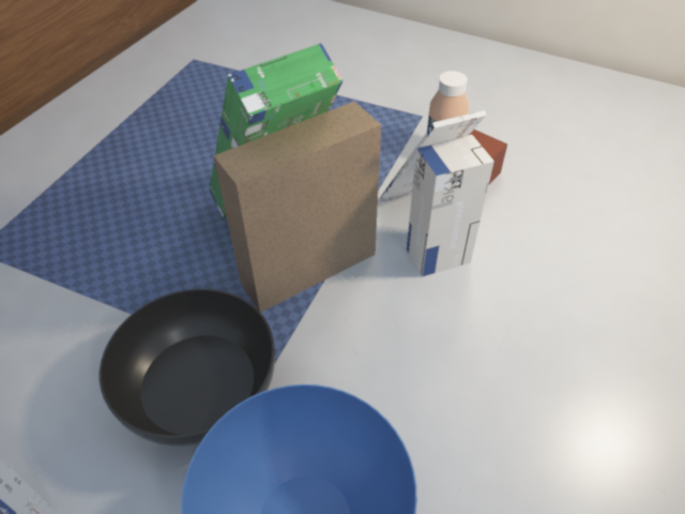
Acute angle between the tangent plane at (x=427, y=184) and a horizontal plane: 90°
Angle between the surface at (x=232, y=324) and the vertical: 38°
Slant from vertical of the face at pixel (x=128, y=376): 41°
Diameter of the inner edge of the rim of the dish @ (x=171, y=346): 0.14 m
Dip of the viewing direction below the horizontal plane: 48°
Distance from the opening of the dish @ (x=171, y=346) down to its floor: 0.04 m
